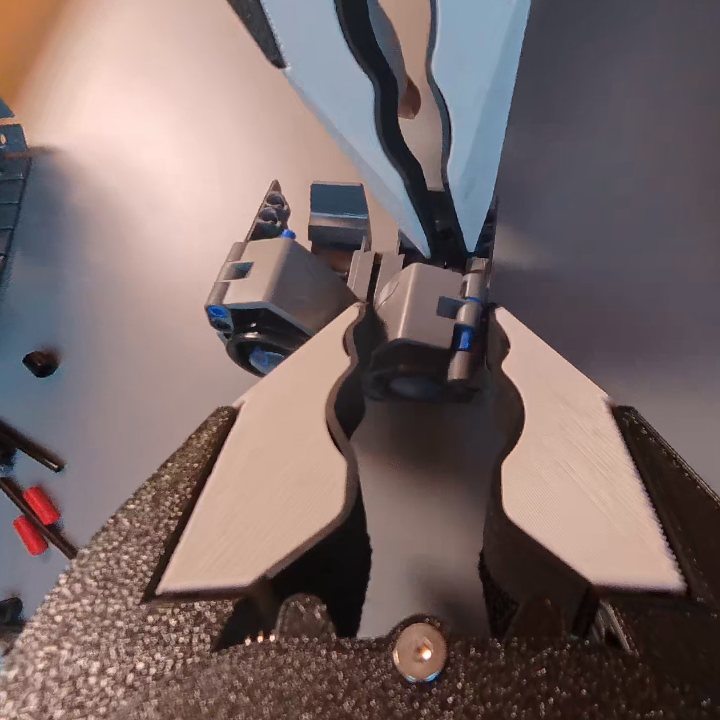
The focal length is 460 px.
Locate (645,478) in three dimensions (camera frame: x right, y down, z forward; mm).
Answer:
(49, 21, 72)

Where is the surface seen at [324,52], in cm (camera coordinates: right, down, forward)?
(-0.7, -7.6, 11.8)

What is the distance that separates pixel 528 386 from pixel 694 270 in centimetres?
10.6

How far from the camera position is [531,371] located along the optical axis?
10.0 centimetres

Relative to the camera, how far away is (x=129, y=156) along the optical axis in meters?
0.23

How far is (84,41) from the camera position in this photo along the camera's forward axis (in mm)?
252

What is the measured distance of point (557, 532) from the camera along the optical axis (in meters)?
0.07

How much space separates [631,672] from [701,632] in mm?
14

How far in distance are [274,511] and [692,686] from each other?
0.06m

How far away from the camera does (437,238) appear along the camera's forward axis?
0.462 ft

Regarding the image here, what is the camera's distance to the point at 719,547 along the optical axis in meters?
0.06

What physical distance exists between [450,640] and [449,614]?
0.11m

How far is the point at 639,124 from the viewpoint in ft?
0.55

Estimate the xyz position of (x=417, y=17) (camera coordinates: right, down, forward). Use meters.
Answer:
(0.028, -0.153, 0.206)

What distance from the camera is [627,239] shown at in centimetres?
15.7

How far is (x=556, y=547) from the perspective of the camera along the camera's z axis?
6.3cm
